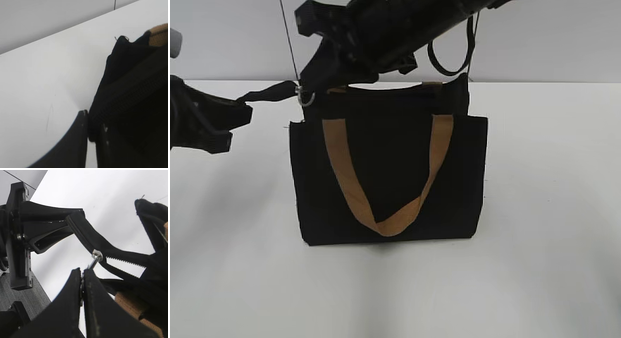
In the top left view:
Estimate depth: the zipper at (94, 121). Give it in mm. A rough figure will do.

99

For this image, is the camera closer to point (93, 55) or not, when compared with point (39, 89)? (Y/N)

N

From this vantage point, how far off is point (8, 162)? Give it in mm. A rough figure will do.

273

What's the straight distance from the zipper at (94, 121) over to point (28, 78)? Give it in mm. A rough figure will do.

307

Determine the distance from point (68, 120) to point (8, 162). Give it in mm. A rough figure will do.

110

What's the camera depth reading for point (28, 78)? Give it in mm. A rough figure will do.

377

